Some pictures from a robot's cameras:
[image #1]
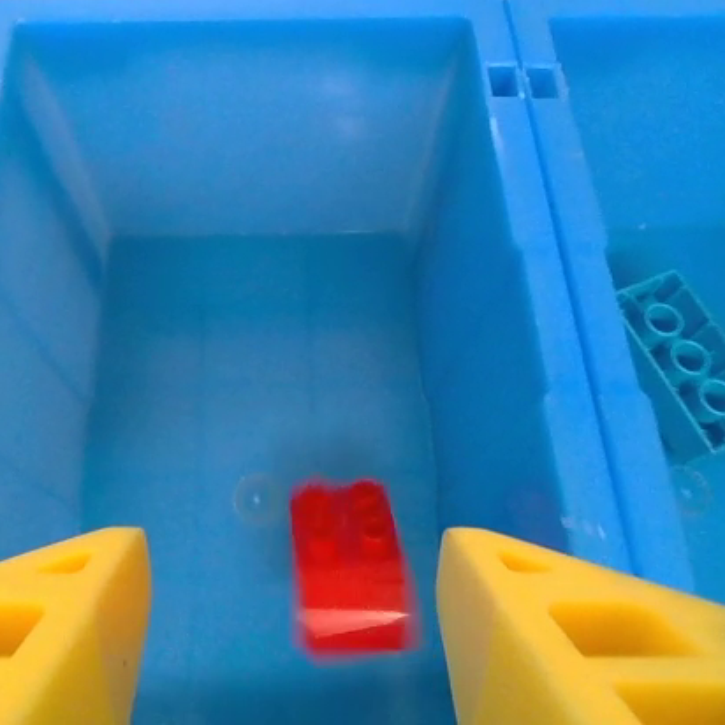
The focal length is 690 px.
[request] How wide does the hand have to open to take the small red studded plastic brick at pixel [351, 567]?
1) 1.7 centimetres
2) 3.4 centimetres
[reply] 2) 3.4 centimetres
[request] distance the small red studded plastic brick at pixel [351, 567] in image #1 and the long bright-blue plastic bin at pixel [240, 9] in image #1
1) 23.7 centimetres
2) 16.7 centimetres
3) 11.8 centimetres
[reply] 2) 16.7 centimetres
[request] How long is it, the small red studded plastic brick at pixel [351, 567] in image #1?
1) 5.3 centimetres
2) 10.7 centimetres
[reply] 1) 5.3 centimetres
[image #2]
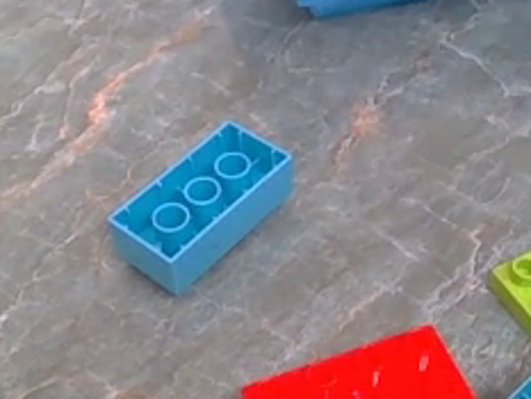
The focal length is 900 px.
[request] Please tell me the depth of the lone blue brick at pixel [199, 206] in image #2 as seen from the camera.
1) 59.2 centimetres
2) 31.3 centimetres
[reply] 2) 31.3 centimetres
